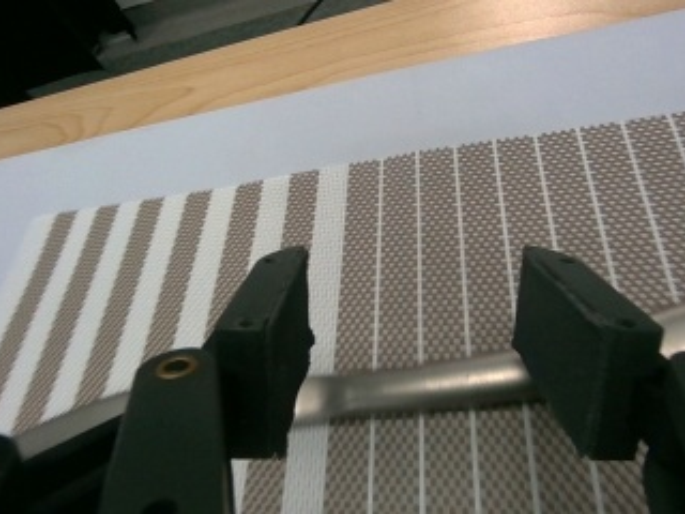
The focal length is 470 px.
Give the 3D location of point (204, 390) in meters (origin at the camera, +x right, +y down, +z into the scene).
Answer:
(-0.019, 0.018, 0.064)

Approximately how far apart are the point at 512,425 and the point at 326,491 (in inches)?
1.93

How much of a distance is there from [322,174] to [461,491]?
0.366 ft

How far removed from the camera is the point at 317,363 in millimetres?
134

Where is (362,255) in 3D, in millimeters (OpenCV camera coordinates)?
(7, 0, 147)

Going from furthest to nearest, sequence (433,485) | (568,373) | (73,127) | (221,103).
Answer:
(73,127), (221,103), (433,485), (568,373)

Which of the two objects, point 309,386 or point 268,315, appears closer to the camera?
point 268,315

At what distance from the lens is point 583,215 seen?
0.424 ft

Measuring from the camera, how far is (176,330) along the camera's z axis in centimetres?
15.8

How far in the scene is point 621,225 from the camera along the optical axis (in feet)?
0.407

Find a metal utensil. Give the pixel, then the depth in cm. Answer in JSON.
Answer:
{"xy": [435, 386], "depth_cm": 11.4}

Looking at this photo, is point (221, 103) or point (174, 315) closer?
point (174, 315)

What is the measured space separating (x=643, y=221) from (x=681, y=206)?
0.036ft

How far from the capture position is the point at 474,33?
0.209m

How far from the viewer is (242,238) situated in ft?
0.550

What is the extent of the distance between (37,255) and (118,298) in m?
0.057

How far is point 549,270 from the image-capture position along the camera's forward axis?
0.269ft

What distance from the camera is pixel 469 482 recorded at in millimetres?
107
